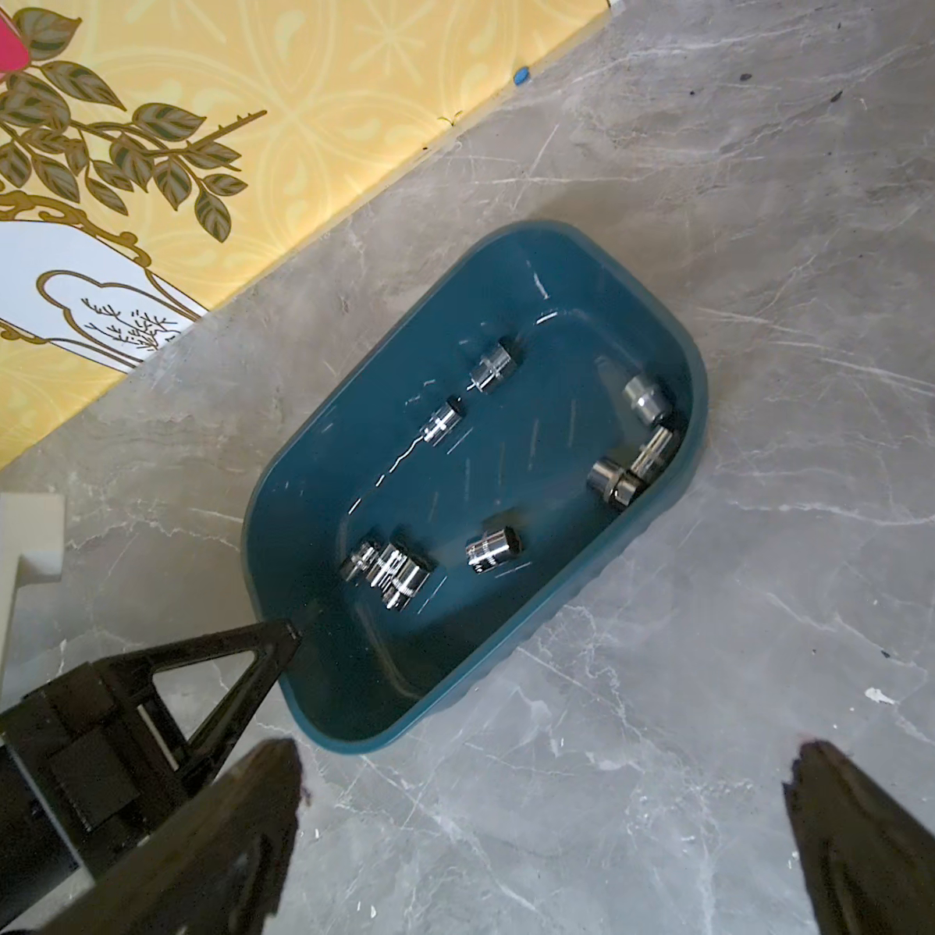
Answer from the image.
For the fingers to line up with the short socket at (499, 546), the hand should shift 1.7 cm left.
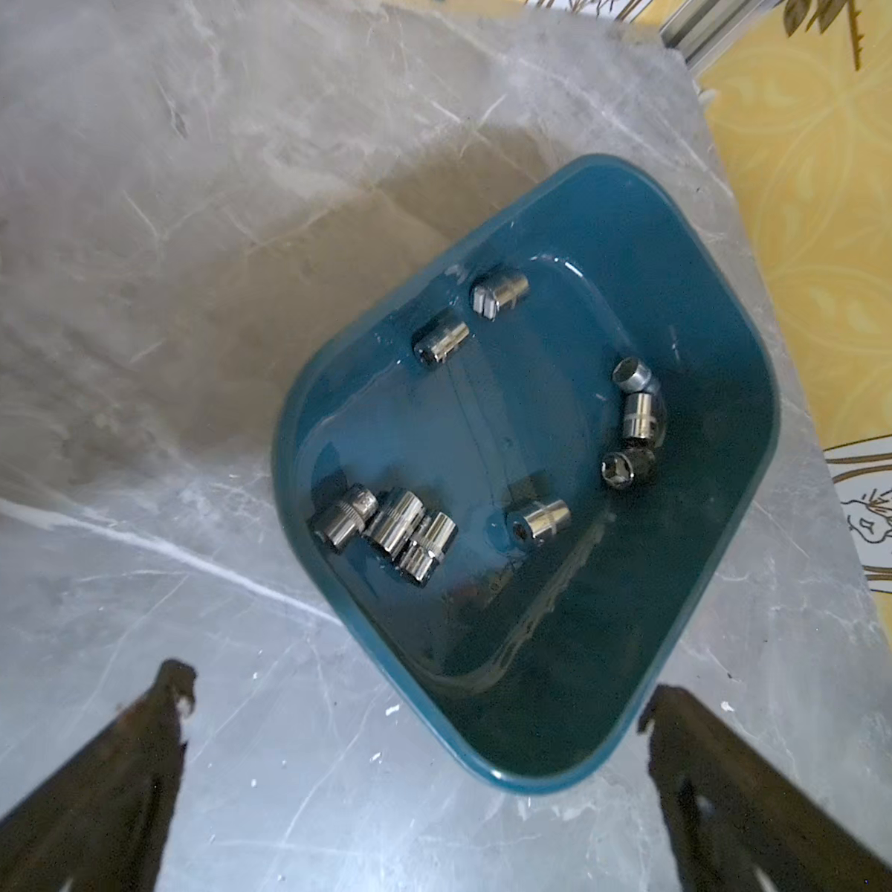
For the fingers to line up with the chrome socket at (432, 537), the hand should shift 1.2 cm right.
